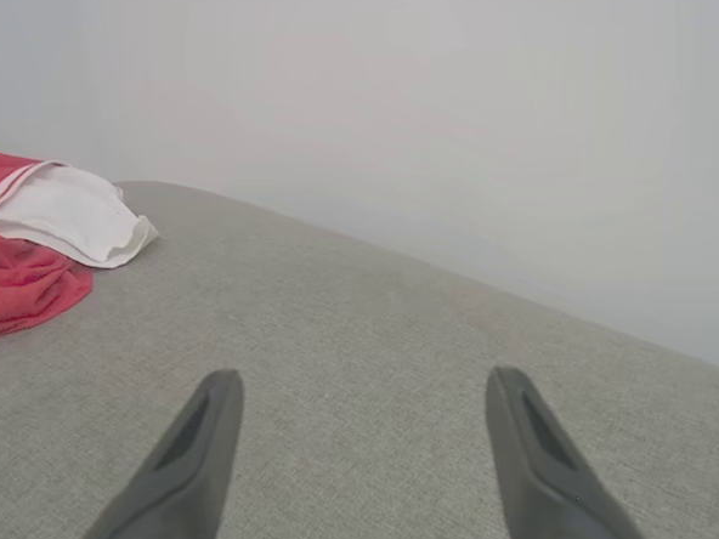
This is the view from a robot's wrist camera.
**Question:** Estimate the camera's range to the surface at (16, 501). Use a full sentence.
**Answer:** Relative to the camera, the surface at (16, 501) sits at a depth of 268 mm.

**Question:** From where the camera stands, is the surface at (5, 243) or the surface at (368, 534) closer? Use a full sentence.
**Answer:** Out of the surface at (5, 243) and the surface at (368, 534), closest to the camera is the surface at (368, 534).

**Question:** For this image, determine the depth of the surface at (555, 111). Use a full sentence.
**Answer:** From the lens, the surface at (555, 111) is about 521 mm away.

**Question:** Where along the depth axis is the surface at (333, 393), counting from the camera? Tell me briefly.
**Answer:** The surface at (333, 393) is at a depth of 328 mm.

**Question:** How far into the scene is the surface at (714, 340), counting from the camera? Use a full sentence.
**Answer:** The distance between the lens and the surface at (714, 340) is 526 mm.

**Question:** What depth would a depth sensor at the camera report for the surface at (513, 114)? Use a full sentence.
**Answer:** In camera coordinates, the surface at (513, 114) has a depth of 542 mm.

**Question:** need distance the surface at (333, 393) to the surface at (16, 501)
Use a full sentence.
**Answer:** The real-world distance between the surface at (333, 393) and the surface at (16, 501) is approximately 159 mm.

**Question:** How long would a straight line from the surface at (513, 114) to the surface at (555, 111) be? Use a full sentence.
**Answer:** The distance separating the surface at (513, 114) and the surface at (555, 111) is roughly 37 mm.

